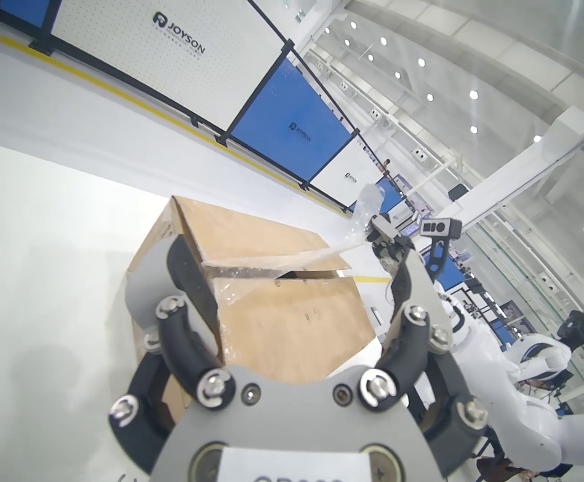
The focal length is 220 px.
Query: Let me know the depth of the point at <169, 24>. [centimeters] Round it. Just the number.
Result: 150
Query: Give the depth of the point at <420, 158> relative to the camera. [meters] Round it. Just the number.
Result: 5.89
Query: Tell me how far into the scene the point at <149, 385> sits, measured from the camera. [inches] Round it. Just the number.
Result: 3
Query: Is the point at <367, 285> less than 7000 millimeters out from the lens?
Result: Yes.
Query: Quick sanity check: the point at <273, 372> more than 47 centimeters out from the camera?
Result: No.
